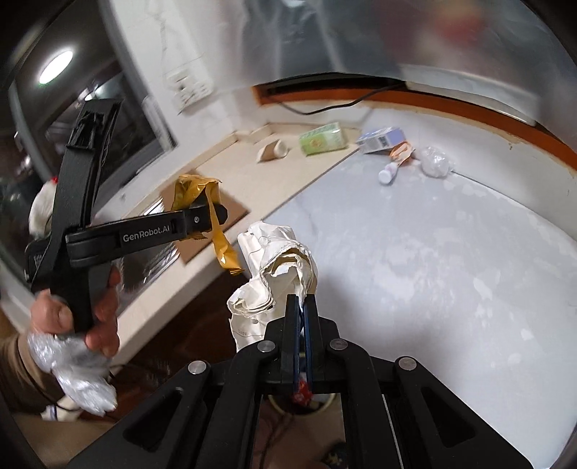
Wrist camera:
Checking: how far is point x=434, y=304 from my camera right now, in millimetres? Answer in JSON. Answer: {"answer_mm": 206}
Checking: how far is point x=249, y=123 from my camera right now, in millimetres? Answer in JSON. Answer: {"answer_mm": 765}
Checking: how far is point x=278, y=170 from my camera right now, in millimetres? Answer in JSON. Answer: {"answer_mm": 497}
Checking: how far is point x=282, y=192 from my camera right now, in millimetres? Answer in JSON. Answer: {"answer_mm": 429}
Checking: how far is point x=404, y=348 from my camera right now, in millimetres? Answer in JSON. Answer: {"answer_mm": 191}
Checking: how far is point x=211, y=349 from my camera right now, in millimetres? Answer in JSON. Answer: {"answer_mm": 521}
